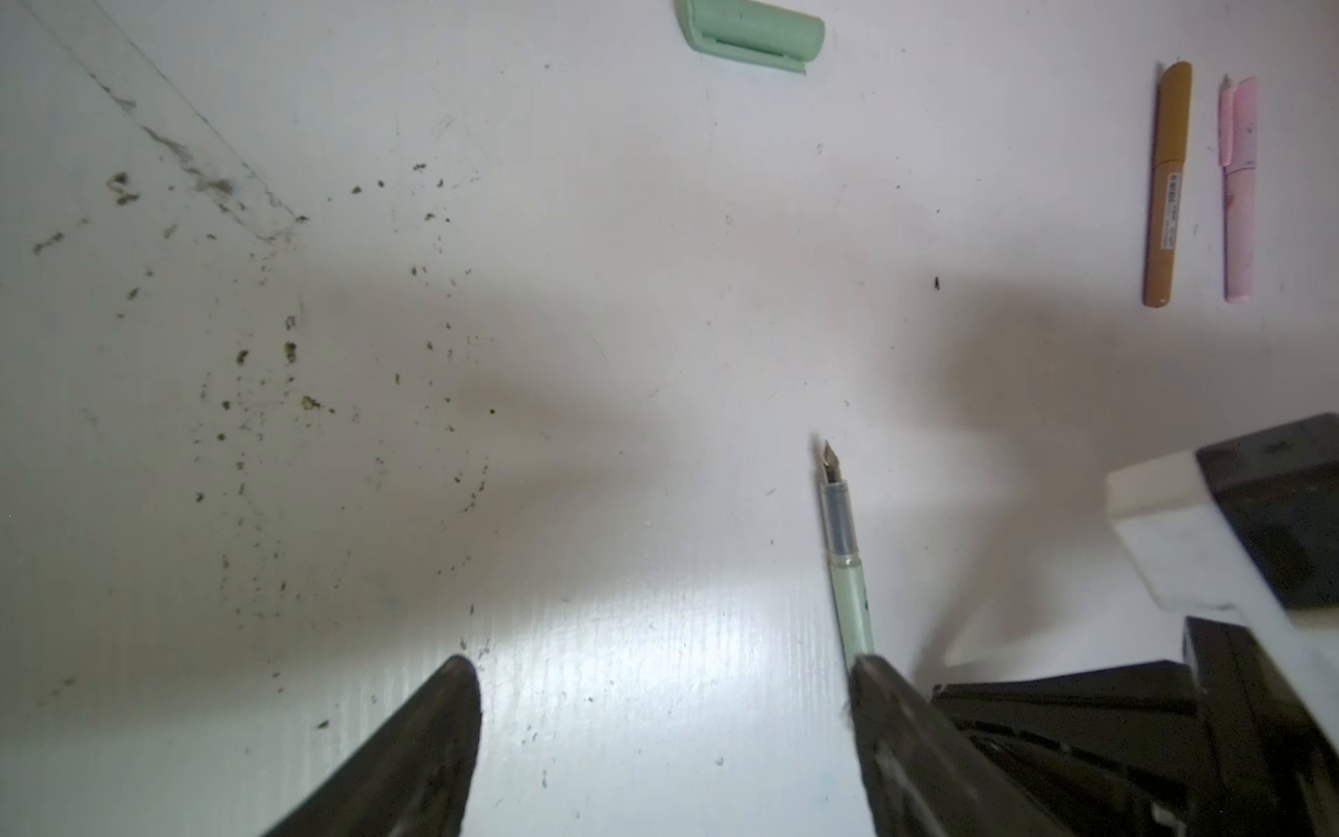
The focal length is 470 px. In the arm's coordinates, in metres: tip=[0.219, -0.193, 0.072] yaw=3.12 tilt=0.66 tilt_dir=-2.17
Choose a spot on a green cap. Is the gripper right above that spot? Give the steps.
Green cap: pixel (741, 30)
Where the gripper would land: (588, 598)
Error right in the image: about 0.050 m
Error up in the image: about 0.187 m
Image right, in the arm's axes = (cos(yaw), sin(yaw)) = (cos(3.12), sin(3.12)) = (-1.000, 0.022)
Image up, in the arm's axes = (-sin(yaw), cos(yaw)) = (-0.022, -1.000)
Move = error right * image right + error up * image up = 0.050 * (-1.000, 0.022) + 0.187 * (-0.022, -1.000) = (-0.054, -0.186) m
New position = tip + move = (0.219, -0.193) + (-0.054, -0.186) = (0.165, -0.379) m
Distance to move = sqrt((-0.054)^2 + (-0.186)^2) = 0.194 m
Lined up (within 0.02 m)? 0.194 >= 0.02, so no
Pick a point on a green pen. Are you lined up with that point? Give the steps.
Green pen: pixel (839, 527)
Where the gripper would land: (588, 598)
Error right in the image: about 0.100 m
Error up in the image: about 0.016 m
Image right, in the arm's axes = (cos(yaw), sin(yaw)) = (cos(3.12), sin(3.12)) = (-1.000, 0.022)
Image up, in the arm's axes = (-sin(yaw), cos(yaw)) = (-0.022, -1.000)
Move = error right * image right + error up * image up = 0.100 * (-1.000, 0.022) + 0.016 * (-0.022, -1.000) = (-0.100, -0.014) m
New position = tip + move = (0.219, -0.193) + (-0.100, -0.014) = (0.119, -0.207) m
Distance to move = sqrt((-0.100)^2 + (-0.014)^2) = 0.101 m
Lined up (within 0.02 m)? 0.101 >= 0.02, so no
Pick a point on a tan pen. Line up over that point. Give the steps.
Tan pen: pixel (1174, 88)
Where the gripper would land: (588, 598)
Error right in the image: about 0.341 m
Error up in the image: about 0.245 m
Image right, in the arm's axes = (cos(yaw), sin(yaw)) = (cos(3.12), sin(3.12)) = (-1.000, 0.022)
Image up, in the arm's axes = (-sin(yaw), cos(yaw)) = (-0.022, -1.000)
Move = error right * image right + error up * image up = 0.341 * (-1.000, 0.022) + 0.245 * (-0.022, -1.000) = (-0.346, -0.237) m
New position = tip + move = (0.219, -0.193) + (-0.346, -0.237) = (-0.127, -0.430) m
Distance to move = sqrt((-0.346)^2 + (-0.237)^2) = 0.419 m
Lined up before moving (within 0.02 m)? 0.419 >= 0.02, so no
